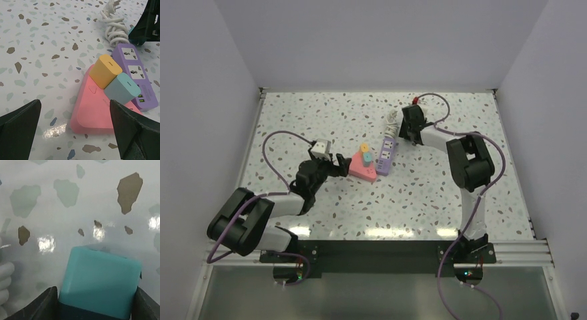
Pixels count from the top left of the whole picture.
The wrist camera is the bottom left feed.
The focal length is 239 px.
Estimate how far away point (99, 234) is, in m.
0.152
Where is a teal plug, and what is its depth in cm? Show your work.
Pixel: (97, 290)
Edges: (62, 284), (132, 303)
Apparent span = √((132 - 62)² + (303 - 284)²) = 73 px
True span ≈ 3.9 cm
Distance = focal length · true span / apparent span = 239 · 3.9 / 73 = 12.8 cm
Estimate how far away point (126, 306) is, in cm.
12.8
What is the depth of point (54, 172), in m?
0.151
